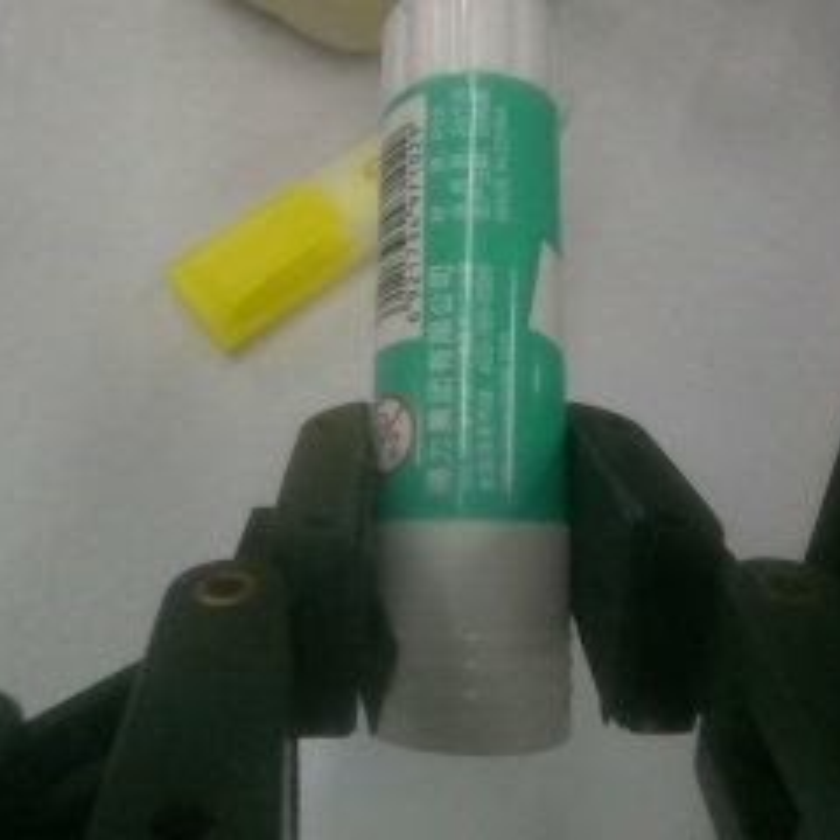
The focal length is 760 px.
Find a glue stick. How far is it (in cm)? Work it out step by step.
Position in the image: (470, 397)
Endpoints: (375, 379), (560, 376)
Span in pixels = √((560 − 375)² + (379 − 376)²) = 185 px
True span ≈ 2.1 cm
Distance = focal length × true span ÷ span in pixels = 760 × 2.1 ÷ 185 = 8.6 cm
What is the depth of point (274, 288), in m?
0.180
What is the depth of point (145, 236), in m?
0.192
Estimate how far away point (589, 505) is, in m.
0.078
